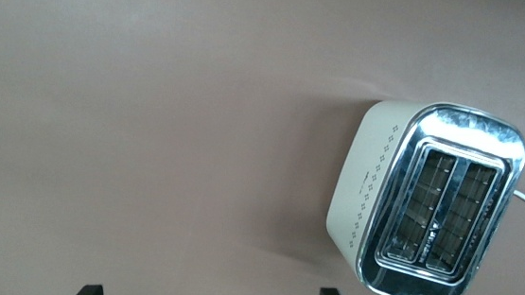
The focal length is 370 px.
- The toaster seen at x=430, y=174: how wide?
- The breadth of the toaster seen at x=430, y=174 is about 21.5 centimeters.
